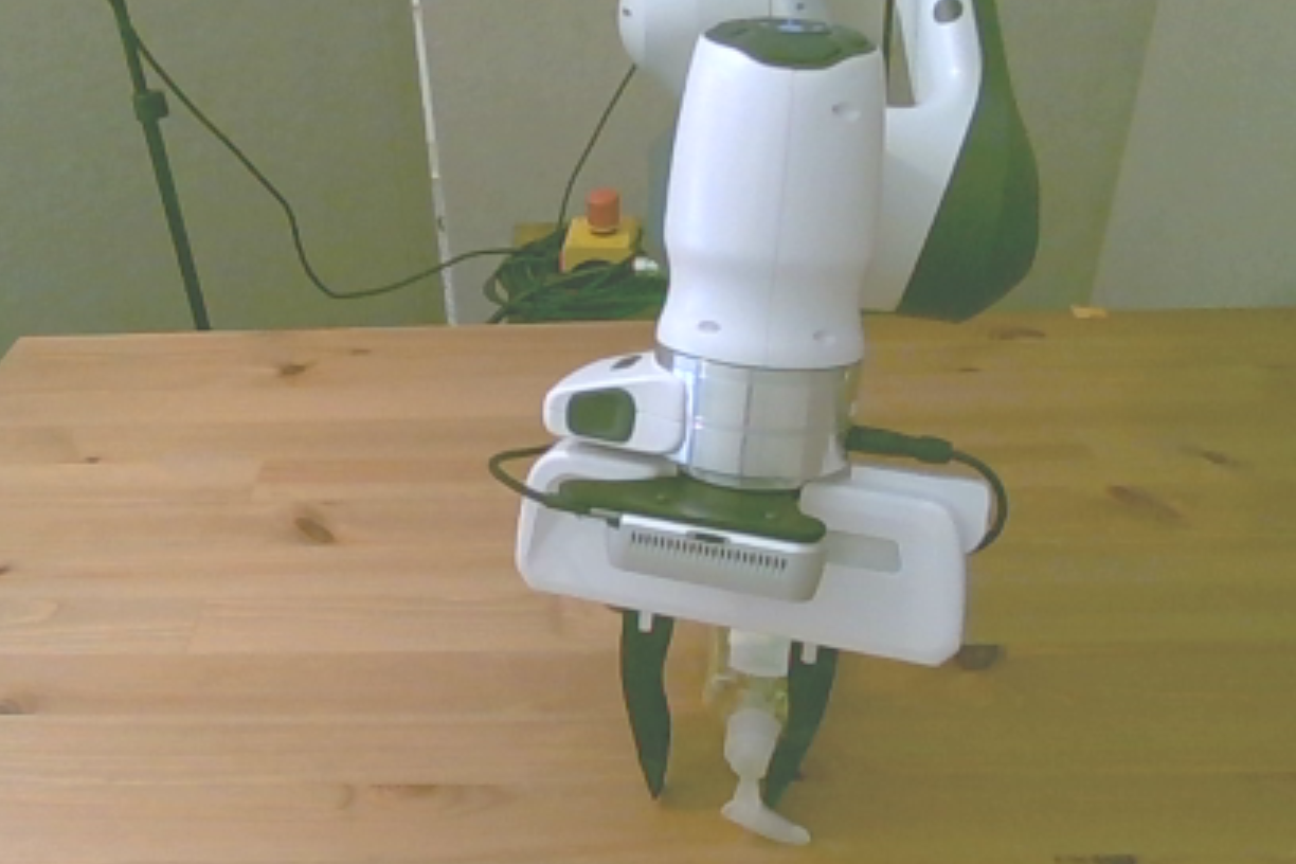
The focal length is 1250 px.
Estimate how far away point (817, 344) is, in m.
0.491
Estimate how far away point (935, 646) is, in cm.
52.0
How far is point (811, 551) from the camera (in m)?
0.529
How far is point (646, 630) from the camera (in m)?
0.570
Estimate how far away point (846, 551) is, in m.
0.525
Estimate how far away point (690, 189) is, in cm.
49.1
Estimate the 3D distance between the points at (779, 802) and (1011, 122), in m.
0.325
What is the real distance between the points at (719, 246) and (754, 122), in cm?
4.8
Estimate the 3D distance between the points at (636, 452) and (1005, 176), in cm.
20.2
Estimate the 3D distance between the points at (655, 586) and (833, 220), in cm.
18.1
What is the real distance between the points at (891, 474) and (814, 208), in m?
0.123
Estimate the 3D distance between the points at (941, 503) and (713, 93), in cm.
18.8
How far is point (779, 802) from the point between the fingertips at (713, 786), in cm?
3.6
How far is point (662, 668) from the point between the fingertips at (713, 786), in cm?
6.4
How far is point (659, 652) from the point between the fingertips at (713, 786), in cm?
7.6
